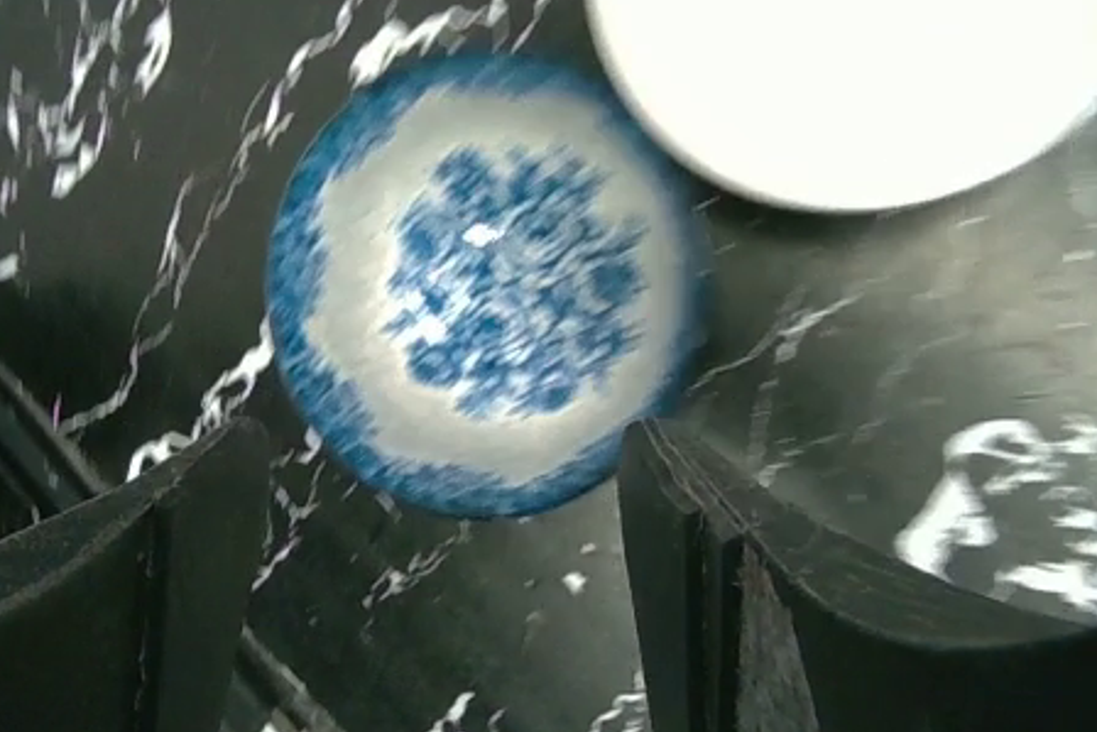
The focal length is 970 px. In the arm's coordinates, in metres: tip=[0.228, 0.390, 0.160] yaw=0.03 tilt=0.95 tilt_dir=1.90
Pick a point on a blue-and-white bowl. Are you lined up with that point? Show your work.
Blue-and-white bowl: pixel (486, 270)
Spot straight below the gripper: (627, 392)
Gap right in the picture ≈ -0.044 m
Gap up in the picture ≈ 0.035 m
Picture right, in the arm's axes = (cos(yaw), sin(yaw)) = (cos(0.03), sin(0.03)) = (1.000, 0.030)
Picture up, in the arm's axes = (-sin(yaw), cos(yaw)) = (-0.030, 1.000)
Move = gap right × picture right + gap up × picture up = -0.044 × (1.000, 0.030) + 0.035 × (-0.030, 1.000) = (-0.045, 0.034) m
Target = tip + move = (0.228, 0.390) + (-0.045, 0.034) = (0.183, 0.424) m
Length of the move = √((-0.045)² + 0.034²) = 0.056 m
Lined up (within 0.02 m)? 0.056 ≥ 0.02, so no
